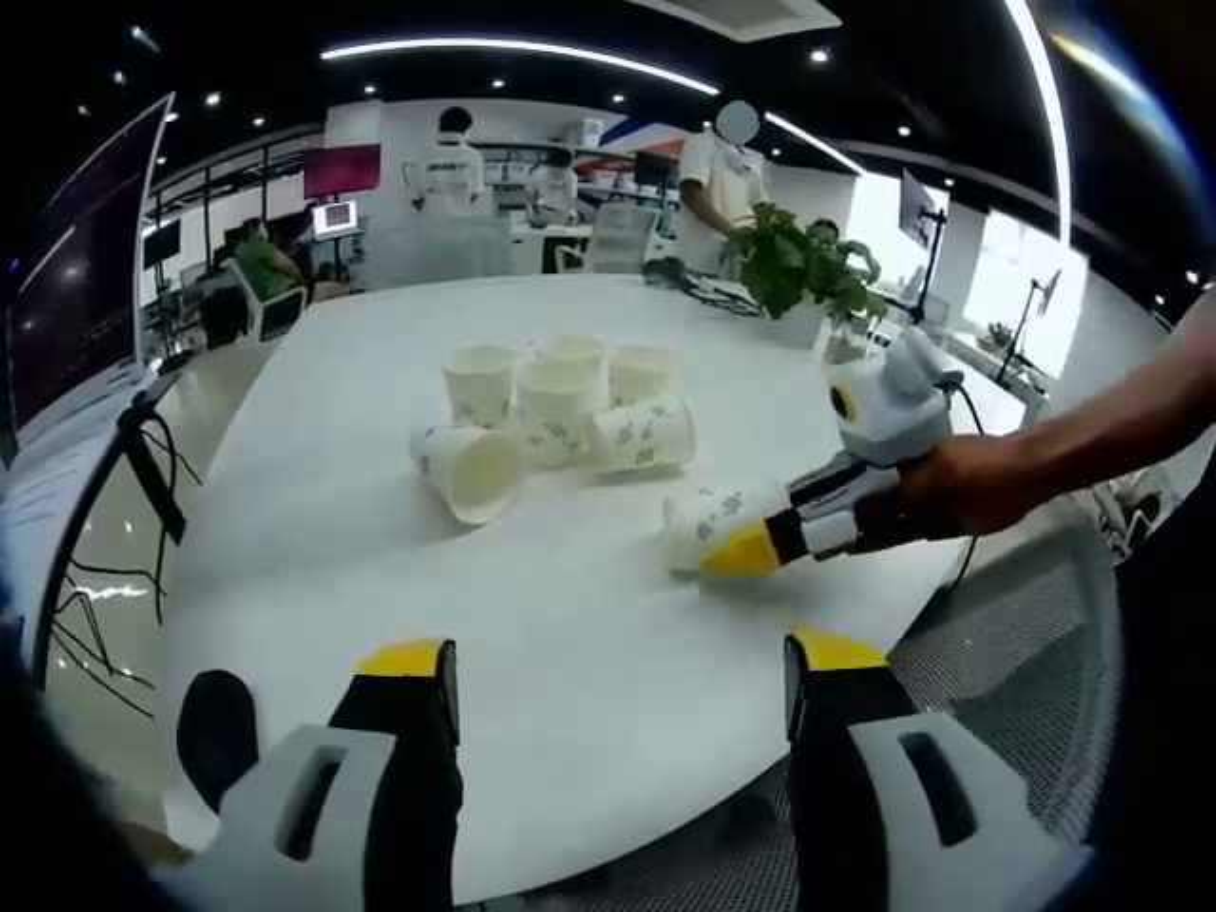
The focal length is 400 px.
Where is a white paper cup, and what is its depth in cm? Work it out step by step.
Location: (639, 436)
Endpoints: (592, 439), (692, 427)
Apparent size = √((692 − 592)² + (439 − 427)²) = 101 px
Physical size ≈ 8.9 cm
Depth = focal length × physical size / apparent size = 400 × 8.9 / 101 = 35.2 cm
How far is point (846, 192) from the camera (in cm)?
396.8
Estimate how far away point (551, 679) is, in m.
0.207
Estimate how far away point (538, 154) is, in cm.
425.6
